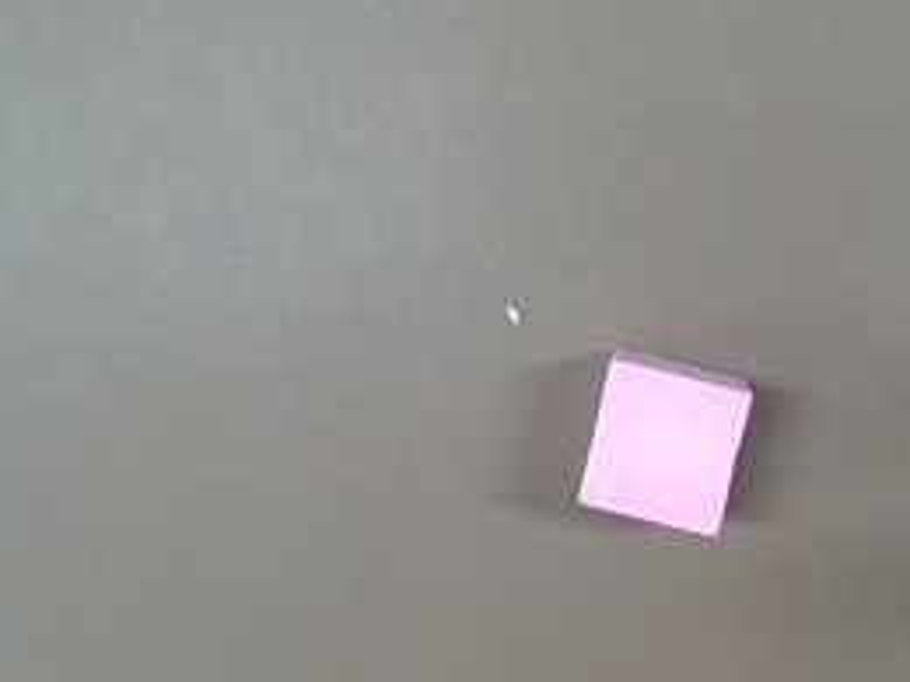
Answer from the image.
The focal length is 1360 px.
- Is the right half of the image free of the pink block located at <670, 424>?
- No.
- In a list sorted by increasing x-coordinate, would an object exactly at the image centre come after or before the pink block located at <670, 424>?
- Before.
